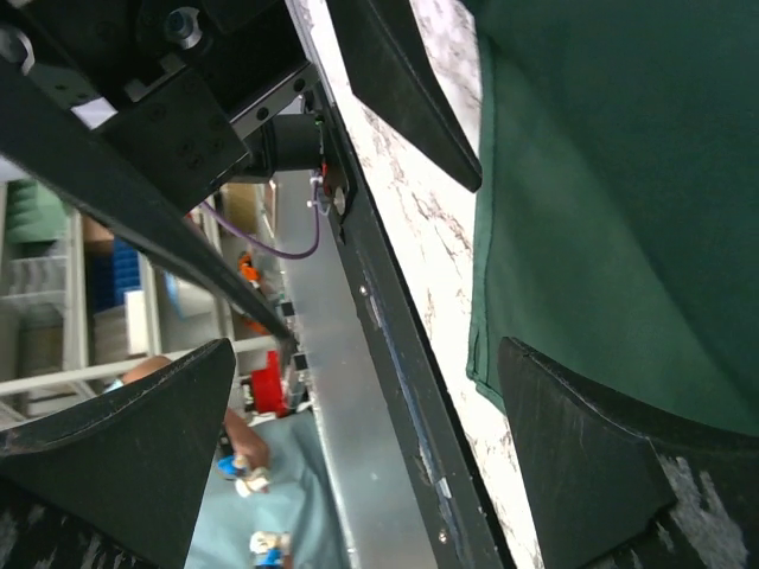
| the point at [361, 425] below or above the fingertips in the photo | Below. |
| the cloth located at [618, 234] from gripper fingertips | 0.11 m. |
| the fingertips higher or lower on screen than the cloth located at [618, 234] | Lower. |
